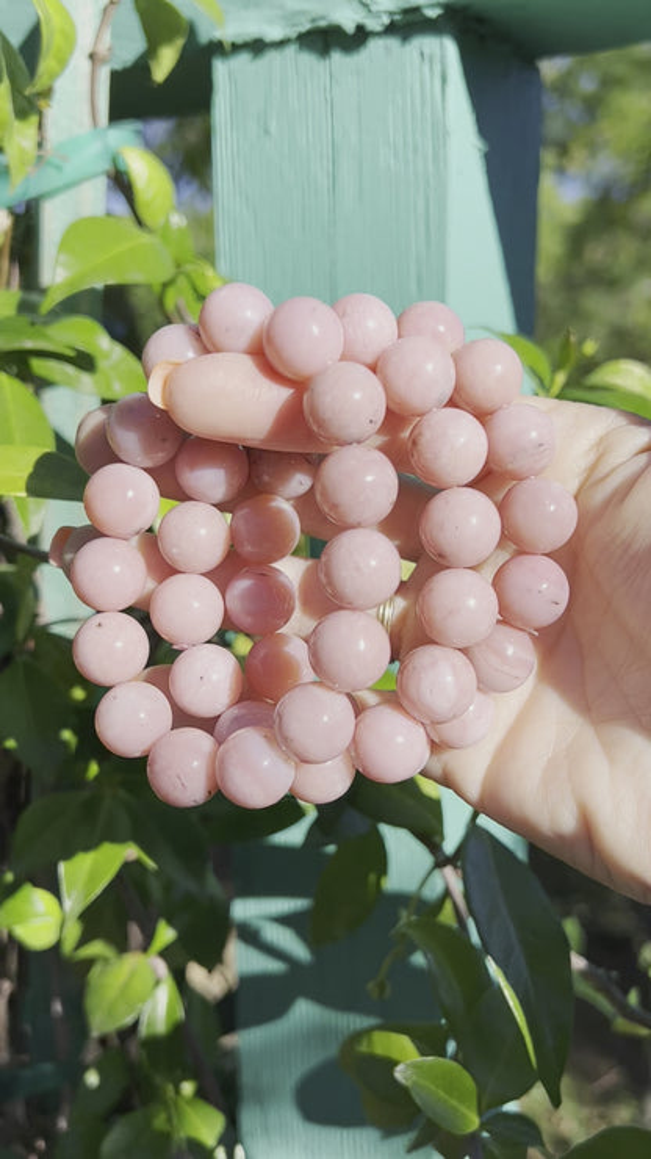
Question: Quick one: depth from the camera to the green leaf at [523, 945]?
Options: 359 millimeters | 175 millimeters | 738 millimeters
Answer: 359 millimeters

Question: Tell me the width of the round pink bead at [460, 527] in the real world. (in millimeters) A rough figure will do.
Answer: 14 millimeters.

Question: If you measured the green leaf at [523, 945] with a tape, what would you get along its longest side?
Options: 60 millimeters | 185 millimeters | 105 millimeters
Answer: 60 millimeters

